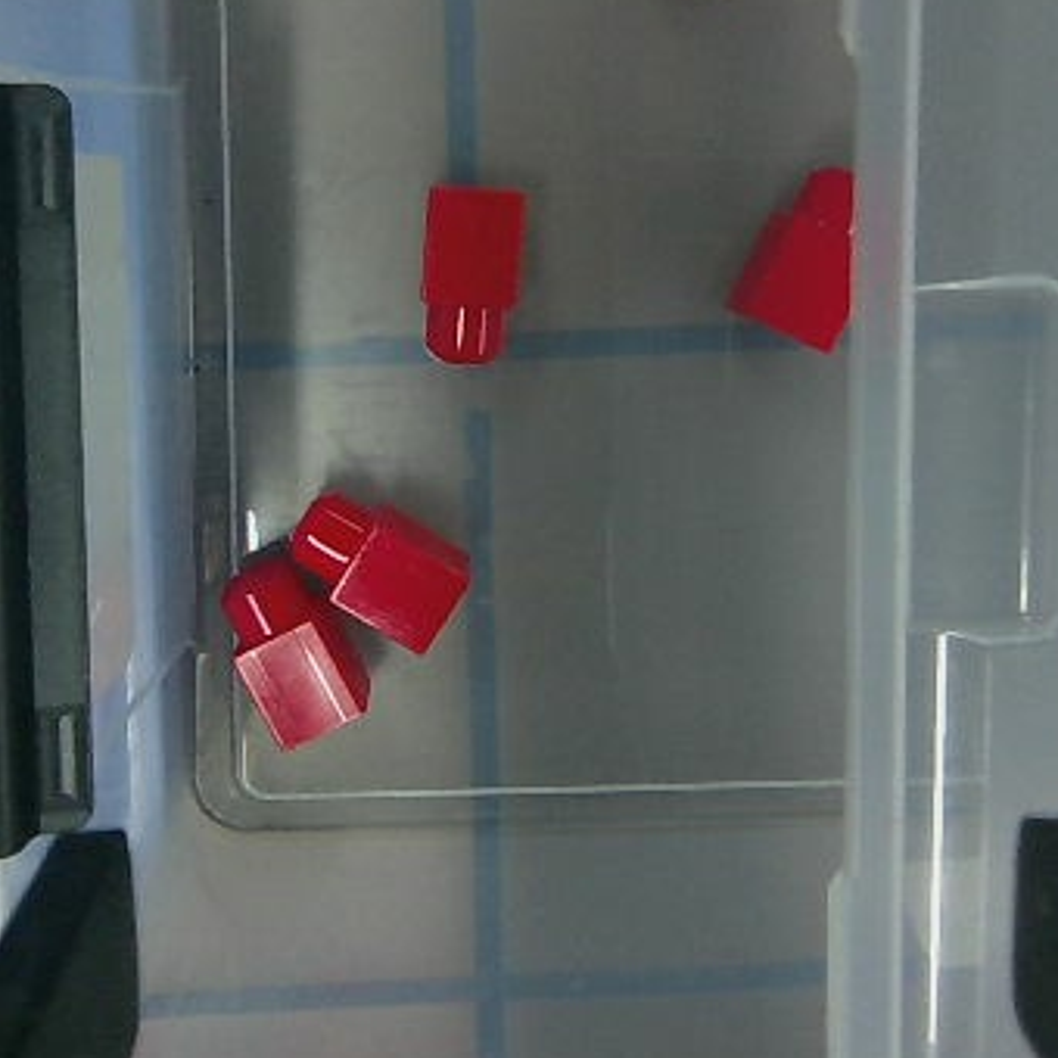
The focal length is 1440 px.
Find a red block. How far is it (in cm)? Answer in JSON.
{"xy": [393, 571], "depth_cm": 47.5}
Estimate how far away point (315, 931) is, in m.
0.52
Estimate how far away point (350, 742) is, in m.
0.51
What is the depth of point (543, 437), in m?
0.50
